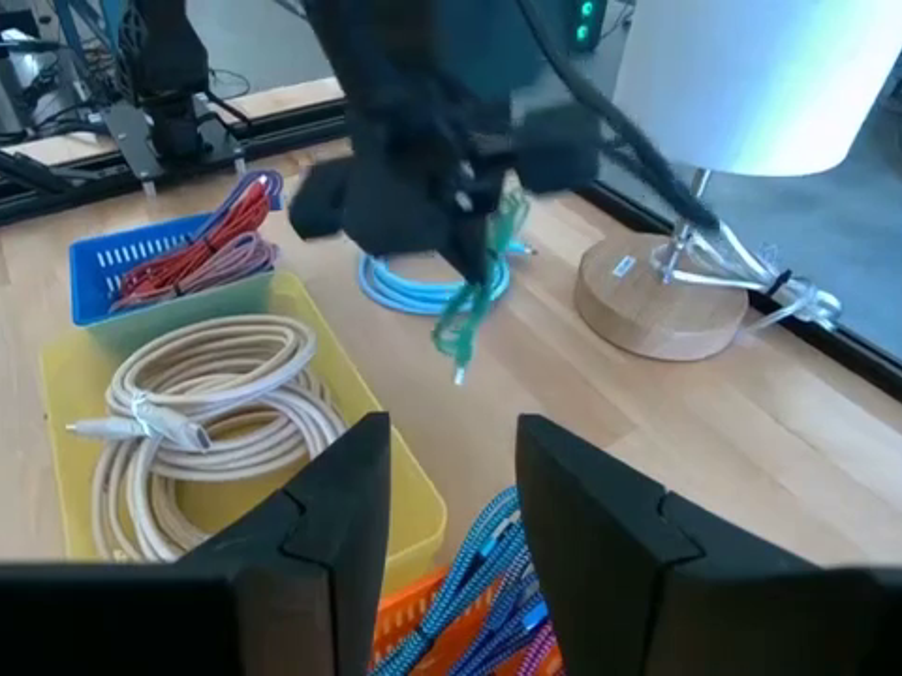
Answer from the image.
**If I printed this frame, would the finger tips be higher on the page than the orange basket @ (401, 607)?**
yes

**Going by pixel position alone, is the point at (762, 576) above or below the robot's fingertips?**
below

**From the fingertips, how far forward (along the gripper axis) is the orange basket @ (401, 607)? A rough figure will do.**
approx. 14 cm

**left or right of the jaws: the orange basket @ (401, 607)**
left

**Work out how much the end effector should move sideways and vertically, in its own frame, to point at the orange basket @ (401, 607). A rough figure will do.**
1 cm left, 18 cm down

